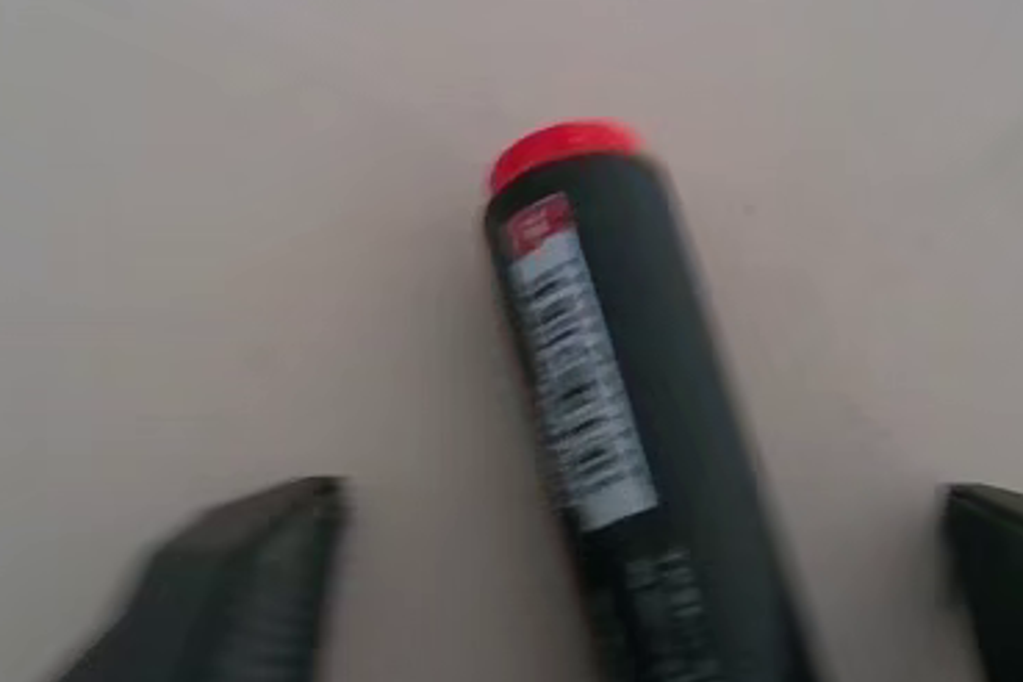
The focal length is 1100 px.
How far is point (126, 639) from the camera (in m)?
0.068
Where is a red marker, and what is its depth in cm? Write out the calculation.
Pixel: (639, 597)
Endpoints: (594, 653), (790, 594)
Size in the image = sqrt((790 - 594)^2 + (653 - 594)^2) = 205 px
Actual size ≈ 1.6 cm
Depth = focal length * actual size / size in the image = 1100 * 1.6 / 205 = 8.6 cm
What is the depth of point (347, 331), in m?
0.105
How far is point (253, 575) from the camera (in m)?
0.076
